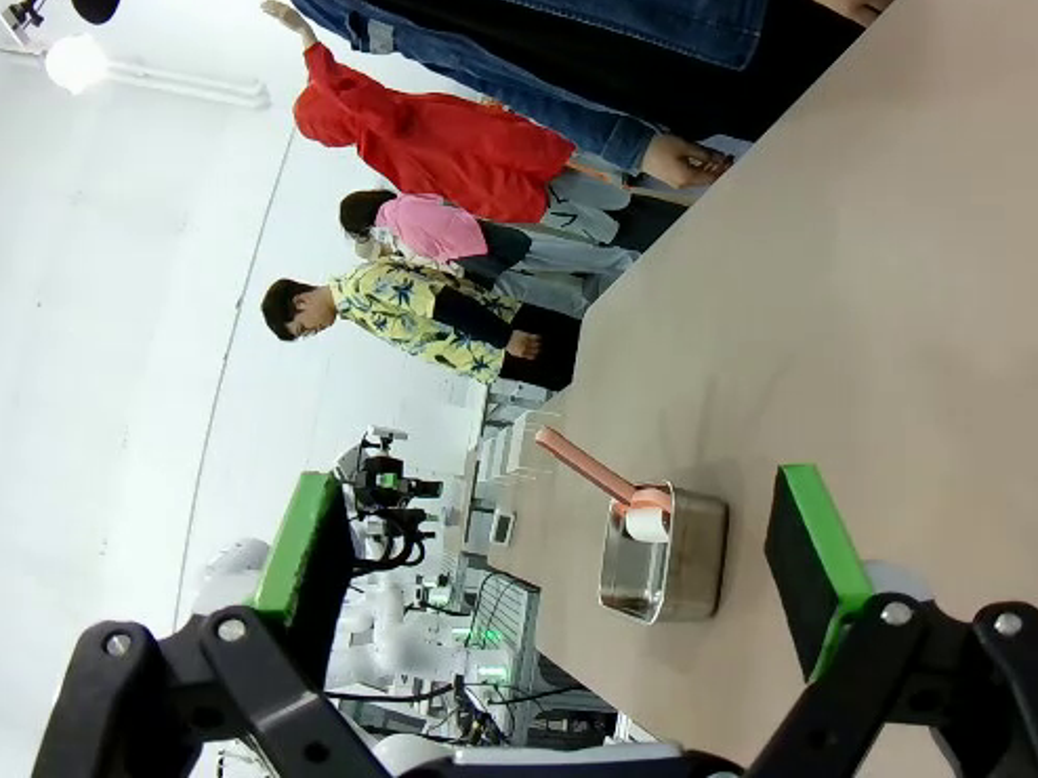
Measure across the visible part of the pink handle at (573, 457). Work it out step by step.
Actual size ≈ 10.7 cm
Edge pixels: (538, 432), (631, 497)
Apparent size = √((631 - 538)² + (497 - 432)²) = 113 px
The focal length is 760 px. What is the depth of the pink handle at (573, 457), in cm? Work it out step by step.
Distance from the camera = focal length × actual size / apparent size = 760 × 10.7 / 113 = 72.0 cm
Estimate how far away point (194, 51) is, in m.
4.18
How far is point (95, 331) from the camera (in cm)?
403.2
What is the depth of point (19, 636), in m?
3.46
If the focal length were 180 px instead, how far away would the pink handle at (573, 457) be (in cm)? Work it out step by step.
Distance from the camera = focal length × actual size / apparent size = 180 × 10.7 / 113 = 17.0 cm
